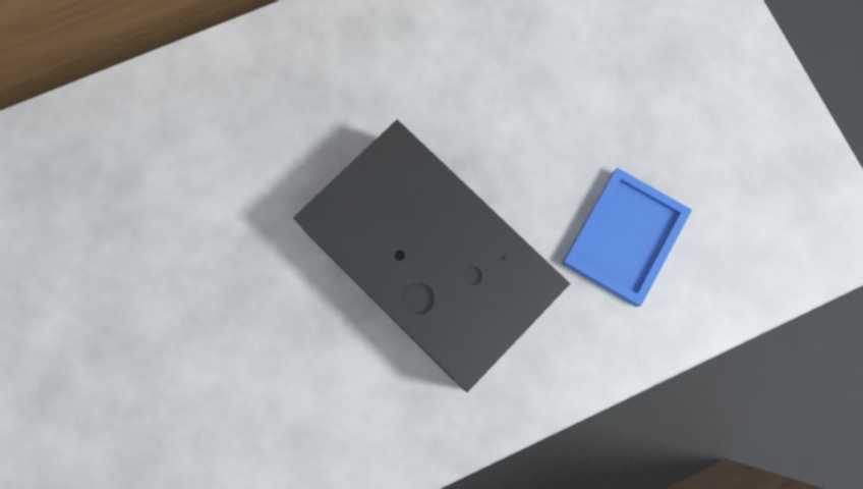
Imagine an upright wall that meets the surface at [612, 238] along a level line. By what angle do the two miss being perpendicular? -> Approximately 0°.
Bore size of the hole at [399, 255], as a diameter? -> Approximately 0.009 meters.
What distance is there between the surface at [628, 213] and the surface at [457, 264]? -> Approximately 0.189 meters.
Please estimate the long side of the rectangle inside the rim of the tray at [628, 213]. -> Approximately 0.091 meters.
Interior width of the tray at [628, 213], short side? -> Approximately 0.065 meters.
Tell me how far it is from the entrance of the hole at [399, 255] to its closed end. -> Approximately 0.013 meters.
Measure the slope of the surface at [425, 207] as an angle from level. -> Approximately 0°.
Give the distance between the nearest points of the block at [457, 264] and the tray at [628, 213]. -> Approximately 0.025 meters.
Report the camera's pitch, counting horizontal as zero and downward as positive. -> Approximately 79°.
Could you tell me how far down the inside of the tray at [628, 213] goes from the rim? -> Approximately 0.008 meters.
